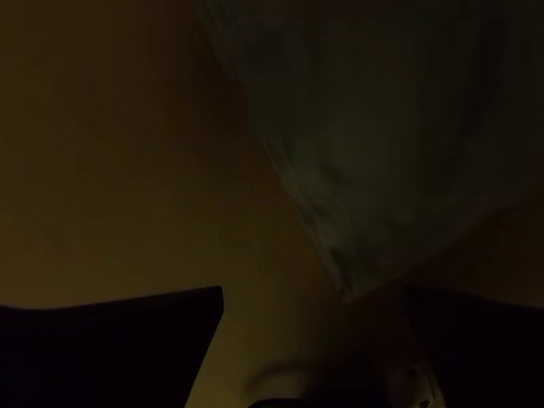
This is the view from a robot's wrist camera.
The z-distance from the camera to the spot at (156, 32) is 14 centimeters.
The depth of the spot at (404, 145) is 15 centimeters.
Straight-line distance, the spot at (258, 248) to the spot at (50, 159): 14 centimeters.
The camera sees the spot at (394, 346) at a depth of 17 centimeters.
The distance from the spot at (330, 154) to the spot at (394, 346) is 12 centimeters.
The range from the camera to the spot at (330, 154) is 15 centimeters.
Measured in 3D, the distance from the spot at (197, 233) to the spot at (404, 145) is 11 centimeters.
The spot at (197, 233) has a depth from the camera of 16 centimeters.
